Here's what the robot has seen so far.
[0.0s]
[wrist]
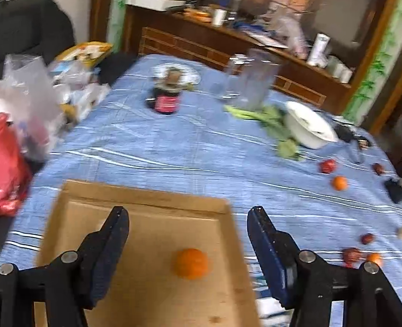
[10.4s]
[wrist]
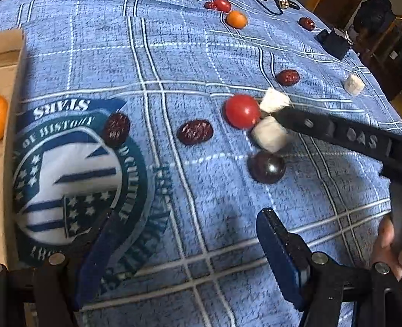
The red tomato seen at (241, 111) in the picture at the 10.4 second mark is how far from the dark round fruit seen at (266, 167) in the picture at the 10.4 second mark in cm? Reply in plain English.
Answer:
Straight-line distance, the dark round fruit seen at (266, 167) in the picture at the 10.4 second mark to the red tomato seen at (241, 111) in the picture at the 10.4 second mark: 5.2 centimetres.
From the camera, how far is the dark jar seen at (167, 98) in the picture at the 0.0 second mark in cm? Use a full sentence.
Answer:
The camera sees the dark jar seen at (167, 98) in the picture at the 0.0 second mark at a depth of 42.1 centimetres.
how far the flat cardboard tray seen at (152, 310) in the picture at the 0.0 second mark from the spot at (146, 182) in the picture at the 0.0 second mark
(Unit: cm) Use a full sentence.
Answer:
The flat cardboard tray seen at (152, 310) in the picture at the 0.0 second mark and the spot at (146, 182) in the picture at the 0.0 second mark sit about 17.2 centimetres from each other.
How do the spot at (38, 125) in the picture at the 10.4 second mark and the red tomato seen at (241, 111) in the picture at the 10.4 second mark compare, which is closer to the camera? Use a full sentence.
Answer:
Depth-wise, of the spot at (38, 125) in the picture at the 10.4 second mark and the red tomato seen at (241, 111) in the picture at the 10.4 second mark, the nearer is the spot at (38, 125) in the picture at the 10.4 second mark.
